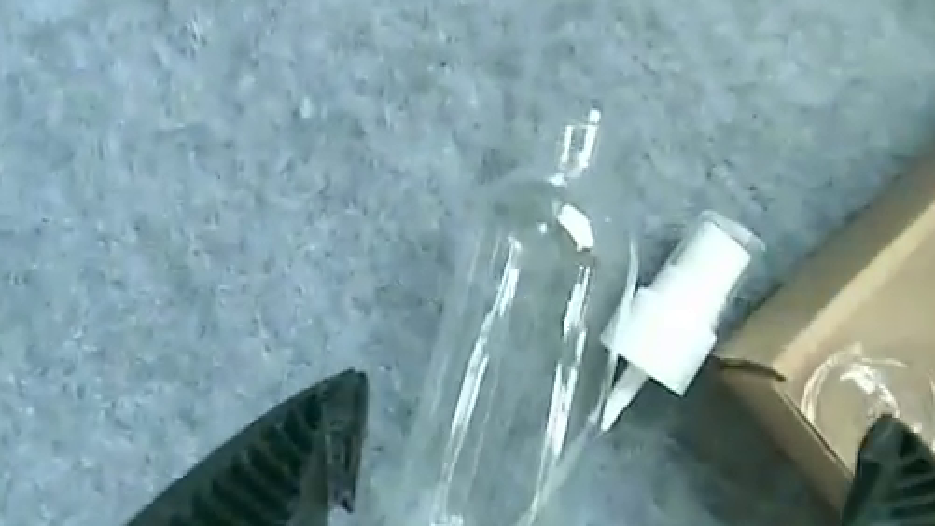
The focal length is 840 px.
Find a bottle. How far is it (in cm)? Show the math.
Pixel: (506, 405)
Edge pixels: (438, 337), (583, 372)
Apparent size = √((583 − 438)² + (372 − 337)²) = 149 px
Actual size ≈ 3.8 cm
Depth = focal length × actual size ÷ apparent size = 840 × 3.8 ÷ 149 = 21.4 cm
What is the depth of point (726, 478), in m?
0.21
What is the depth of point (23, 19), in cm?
22.0
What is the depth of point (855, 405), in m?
0.21
